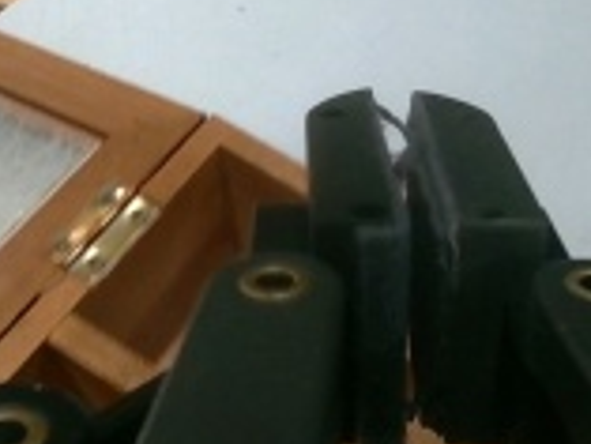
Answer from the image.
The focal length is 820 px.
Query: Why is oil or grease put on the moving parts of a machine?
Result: It reduces friction and wear so the parts move smoothly.
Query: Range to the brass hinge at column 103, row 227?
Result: 19.4 cm.
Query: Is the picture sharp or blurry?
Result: Rather blurry
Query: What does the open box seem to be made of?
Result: Wood
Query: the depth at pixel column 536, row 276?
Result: 8.0 cm.
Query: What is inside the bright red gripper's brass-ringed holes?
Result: The gripper is black, not red.
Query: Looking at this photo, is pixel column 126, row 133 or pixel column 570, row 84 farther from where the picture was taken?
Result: Pixel column 570, row 84.
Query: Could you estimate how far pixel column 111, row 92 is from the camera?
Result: 22.3 cm.
